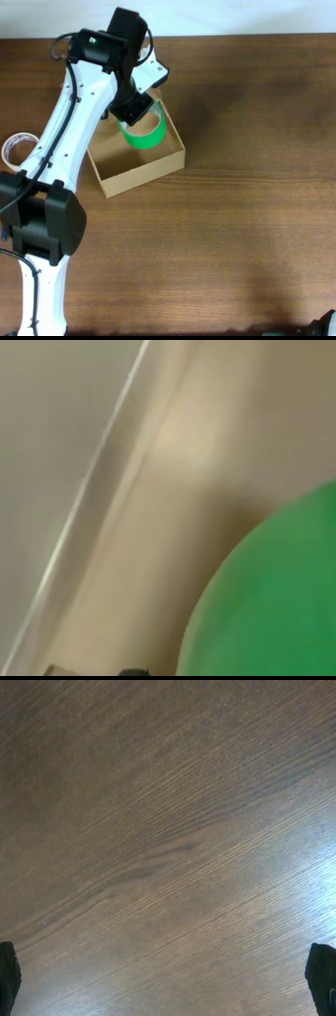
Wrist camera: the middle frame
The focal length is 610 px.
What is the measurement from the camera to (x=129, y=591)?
0.254 metres

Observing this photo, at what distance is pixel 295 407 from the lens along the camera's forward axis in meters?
0.225

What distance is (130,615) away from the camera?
0.844 feet

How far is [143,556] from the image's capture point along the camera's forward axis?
0.249 metres

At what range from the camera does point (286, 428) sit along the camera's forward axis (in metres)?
0.227

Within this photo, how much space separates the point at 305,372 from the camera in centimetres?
22.1

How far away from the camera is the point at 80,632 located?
0.262 meters

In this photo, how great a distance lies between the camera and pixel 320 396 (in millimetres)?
223

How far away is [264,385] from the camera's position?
0.224 metres
